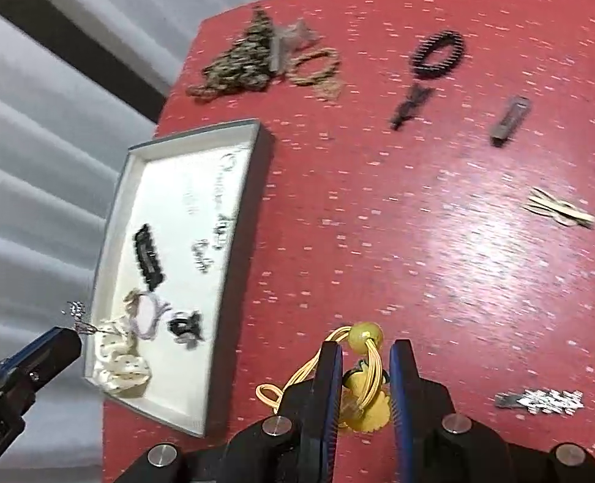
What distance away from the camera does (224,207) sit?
1.224 ft

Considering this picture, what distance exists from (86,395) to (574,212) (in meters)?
0.80

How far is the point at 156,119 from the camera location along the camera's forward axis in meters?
0.75

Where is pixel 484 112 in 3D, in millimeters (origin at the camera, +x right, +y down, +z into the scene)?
(155, -114, 281)

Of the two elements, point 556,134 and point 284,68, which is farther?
point 284,68

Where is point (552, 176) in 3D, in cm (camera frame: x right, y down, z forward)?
(19.3, -5.3, 23.9)

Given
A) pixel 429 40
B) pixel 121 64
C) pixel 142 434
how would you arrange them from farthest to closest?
pixel 121 64, pixel 142 434, pixel 429 40

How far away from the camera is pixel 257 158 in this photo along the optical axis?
34.9 cm

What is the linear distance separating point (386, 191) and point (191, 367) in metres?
0.24

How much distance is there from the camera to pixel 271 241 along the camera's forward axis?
0.34 metres

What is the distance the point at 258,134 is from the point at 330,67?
10.8cm

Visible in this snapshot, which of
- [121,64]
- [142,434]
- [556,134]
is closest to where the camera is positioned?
[556,134]

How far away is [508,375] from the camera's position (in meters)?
0.22

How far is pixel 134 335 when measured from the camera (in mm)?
388

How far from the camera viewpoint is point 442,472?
2.35 inches

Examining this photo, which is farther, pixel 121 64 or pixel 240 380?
pixel 121 64

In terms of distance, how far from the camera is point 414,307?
0.26 meters

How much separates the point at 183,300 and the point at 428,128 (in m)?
0.28

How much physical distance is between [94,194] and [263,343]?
44.4 centimetres

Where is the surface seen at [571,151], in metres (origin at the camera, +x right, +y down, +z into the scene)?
(0.213, -0.076, 0.236)

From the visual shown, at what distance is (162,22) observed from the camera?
0.65 m

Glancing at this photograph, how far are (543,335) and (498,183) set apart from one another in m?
0.12

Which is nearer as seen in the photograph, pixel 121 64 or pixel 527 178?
pixel 527 178
